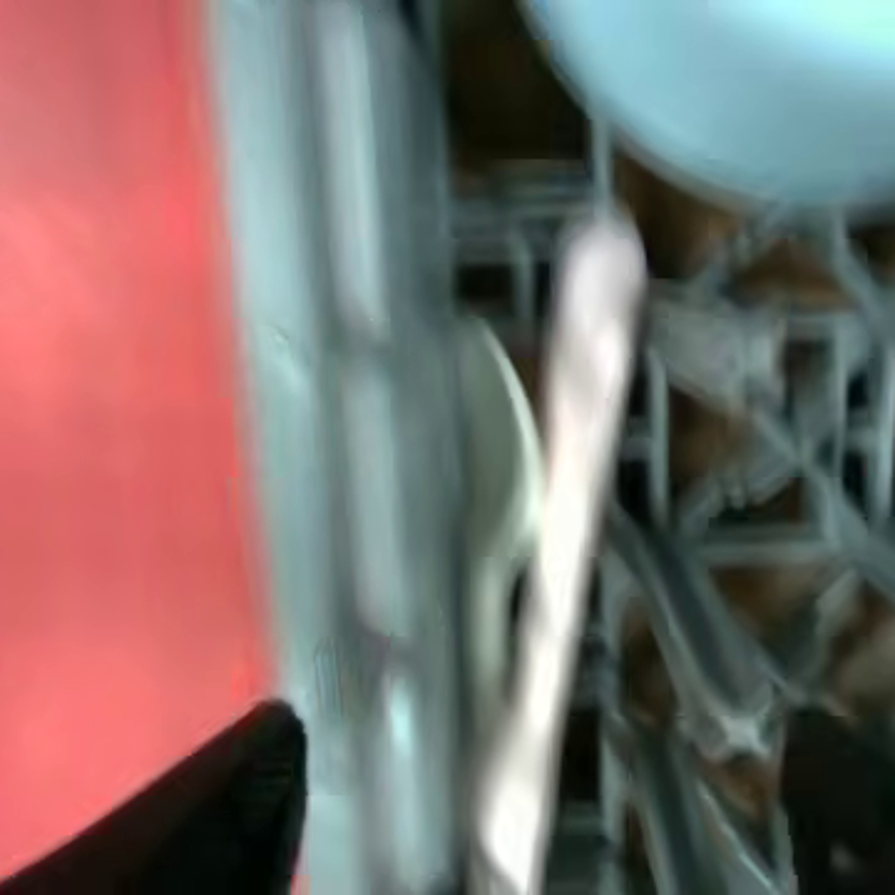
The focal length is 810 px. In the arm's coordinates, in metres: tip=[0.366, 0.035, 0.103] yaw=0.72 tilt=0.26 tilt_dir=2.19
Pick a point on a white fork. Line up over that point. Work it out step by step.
White fork: at (570, 396)
Going straight down, the gripper lands at: (534, 555)
Gap right in the image ≈ 0.007 m
Gap up in the image ≈ 0.032 m
Image right, in the arm's axes = (cos(yaw), sin(yaw)) = (cos(0.72), sin(0.72)) = (0.752, 0.659)
Image up, in the arm's axes = (-sin(yaw), cos(yaw)) = (-0.659, 0.752)
Move = gap right * image right + gap up * image up = 0.007 * (0.752, 0.659) + 0.032 * (-0.659, 0.752) = (-0.016, 0.029) m
Goal = tip + move = (0.366, 0.035) + (-0.016, 0.029) = (0.350, 0.064) m
Length of the move = sqrt((-0.016)^2 + 0.029^2) = 0.033 m
Lined up to begin with (within 0.02 m)? 0.033 >= 0.02, so no
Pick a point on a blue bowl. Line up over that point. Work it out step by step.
Blue bowl: at (846, 73)
Going straight down, the gripper lands at: (534, 555)
Gap right in the image ≈ 0.039 m
Gap up in the image ≈ 0.080 m
Image right, in the arm's axes = (cos(yaw), sin(yaw)) = (cos(0.72), sin(0.72)) = (0.752, 0.659)
Image up, in the arm's axes = (-sin(yaw), cos(yaw)) = (-0.659, 0.752)
Move = gap right * image right + gap up * image up = 0.039 * (0.752, 0.659) + 0.080 * (-0.659, 0.752) = (-0.023, 0.086) m
Goal = tip + move = (0.366, 0.035) + (-0.023, 0.086) = (0.343, 0.121) m
Length of the move = sqrt((-0.023)^2 + 0.086^2) = 0.089 m
Lined up to begin with (within 0.02 m)? 0.089 >= 0.02, so no
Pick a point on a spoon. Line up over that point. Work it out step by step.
Spoon: at (495, 461)
Going straight down, the gripper lands at: (534, 555)
Gap right in the image ≈ -0.008 m
Gap up in the image ≈ 0.019 m
Image right, in the arm's axes = (cos(yaw), sin(yaw)) = (cos(0.72), sin(0.72)) = (0.752, 0.659)
Image up, in the arm's axes = (-sin(yaw), cos(yaw)) = (-0.659, 0.752)
Move = gap right * image right + gap up * image up = -0.008 * (0.752, 0.659) + 0.019 * (-0.659, 0.752) = (-0.019, 0.009) m
Goal = tip + move = (0.366, 0.035) + (-0.019, 0.009) = (0.347, 0.044) m
Length of the move = sqrt((-0.019)^2 + 0.009^2) = 0.021 m
Lined up to begin with (within 0.02 m)? 0.021 >= 0.02, so no
